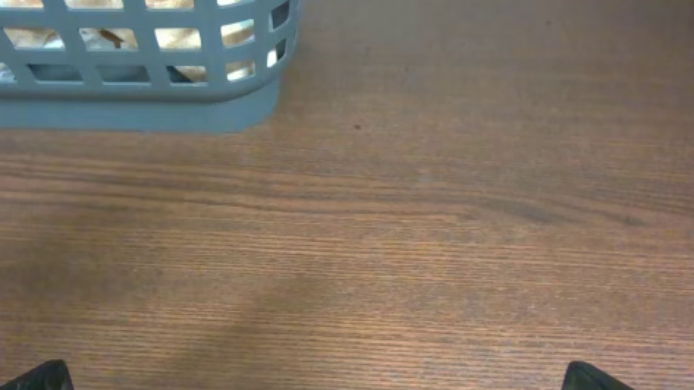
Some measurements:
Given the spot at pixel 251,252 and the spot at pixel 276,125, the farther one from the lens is the spot at pixel 276,125.
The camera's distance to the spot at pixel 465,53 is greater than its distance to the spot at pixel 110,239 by 0.131 m.
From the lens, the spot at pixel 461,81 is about 0.352 m away.
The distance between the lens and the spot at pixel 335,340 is 0.217 m.
